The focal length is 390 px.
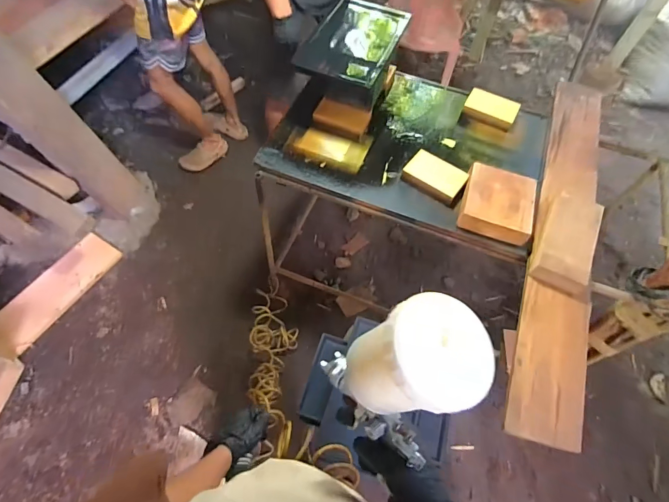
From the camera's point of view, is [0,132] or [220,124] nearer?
[0,132]

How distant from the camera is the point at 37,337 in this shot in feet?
5.265

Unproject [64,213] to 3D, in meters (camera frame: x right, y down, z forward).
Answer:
(-1.197, -0.165, 1.704)

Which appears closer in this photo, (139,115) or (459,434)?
(459,434)

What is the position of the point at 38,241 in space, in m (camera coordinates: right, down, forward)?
(-1.311, -0.041, 1.703)

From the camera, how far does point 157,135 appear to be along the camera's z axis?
2.215 m

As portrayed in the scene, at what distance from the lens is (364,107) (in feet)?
4.105

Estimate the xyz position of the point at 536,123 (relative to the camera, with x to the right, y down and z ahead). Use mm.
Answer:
(686, -434, 1329)

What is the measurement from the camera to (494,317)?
1.764m

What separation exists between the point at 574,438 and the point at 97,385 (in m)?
1.658

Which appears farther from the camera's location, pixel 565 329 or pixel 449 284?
pixel 449 284

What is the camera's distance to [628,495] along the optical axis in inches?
60.06

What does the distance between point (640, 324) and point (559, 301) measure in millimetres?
324

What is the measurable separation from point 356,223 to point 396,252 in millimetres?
255

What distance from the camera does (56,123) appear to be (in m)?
1.550

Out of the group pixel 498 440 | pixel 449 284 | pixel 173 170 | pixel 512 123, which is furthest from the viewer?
pixel 173 170

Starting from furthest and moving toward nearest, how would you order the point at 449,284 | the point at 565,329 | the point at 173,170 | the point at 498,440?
the point at 173,170
the point at 449,284
the point at 498,440
the point at 565,329

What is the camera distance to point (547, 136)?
4.253 feet

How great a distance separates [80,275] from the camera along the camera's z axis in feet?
5.666

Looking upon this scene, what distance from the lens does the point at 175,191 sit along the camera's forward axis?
207.1 centimetres

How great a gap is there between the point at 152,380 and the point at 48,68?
4.443 ft

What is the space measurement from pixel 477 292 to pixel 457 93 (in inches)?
37.33

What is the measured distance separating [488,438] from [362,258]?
95.5 cm
